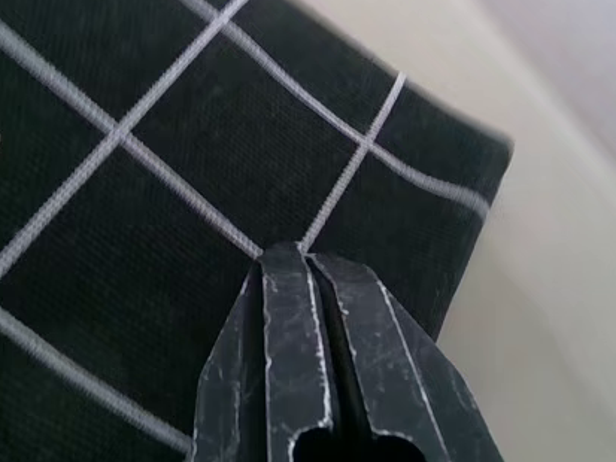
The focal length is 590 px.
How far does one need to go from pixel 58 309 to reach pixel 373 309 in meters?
0.044

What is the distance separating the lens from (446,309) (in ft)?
0.393

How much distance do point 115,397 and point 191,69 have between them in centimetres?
5.8

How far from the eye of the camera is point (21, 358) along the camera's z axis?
0.254 ft

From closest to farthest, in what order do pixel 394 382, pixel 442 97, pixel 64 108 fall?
pixel 394 382 < pixel 64 108 < pixel 442 97

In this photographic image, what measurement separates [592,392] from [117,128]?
0.357 feet

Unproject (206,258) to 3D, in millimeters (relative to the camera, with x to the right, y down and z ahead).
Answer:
(-17, 4, 96)

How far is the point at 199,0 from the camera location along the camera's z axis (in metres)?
0.111

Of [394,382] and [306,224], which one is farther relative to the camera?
[306,224]

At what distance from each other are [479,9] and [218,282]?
110 mm

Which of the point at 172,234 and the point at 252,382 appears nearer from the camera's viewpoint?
the point at 252,382

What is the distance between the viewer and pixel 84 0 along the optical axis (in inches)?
3.88

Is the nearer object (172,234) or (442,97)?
(172,234)

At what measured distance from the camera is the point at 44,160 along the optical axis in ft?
0.287

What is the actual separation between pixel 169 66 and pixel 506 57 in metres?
0.094

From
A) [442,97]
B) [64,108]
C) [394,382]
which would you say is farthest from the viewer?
[442,97]

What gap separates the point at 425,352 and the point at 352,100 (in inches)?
2.57

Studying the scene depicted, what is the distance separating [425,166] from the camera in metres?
0.122

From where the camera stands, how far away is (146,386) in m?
0.084

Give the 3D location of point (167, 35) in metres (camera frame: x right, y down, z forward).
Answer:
(-0.026, -0.036, 0.105)

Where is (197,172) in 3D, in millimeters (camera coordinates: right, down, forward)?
(-19, -10, 100)

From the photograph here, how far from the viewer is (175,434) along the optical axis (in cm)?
8.3

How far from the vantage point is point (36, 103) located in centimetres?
9.0
